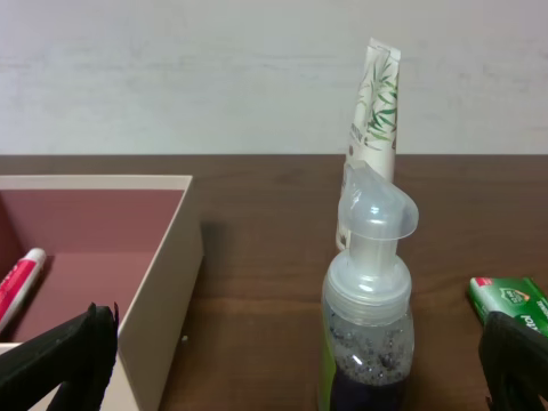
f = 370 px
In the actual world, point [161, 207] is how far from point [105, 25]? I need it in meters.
0.327

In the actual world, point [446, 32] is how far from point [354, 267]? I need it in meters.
0.489

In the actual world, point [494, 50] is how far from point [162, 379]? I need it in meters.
0.591

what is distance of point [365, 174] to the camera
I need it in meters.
0.176

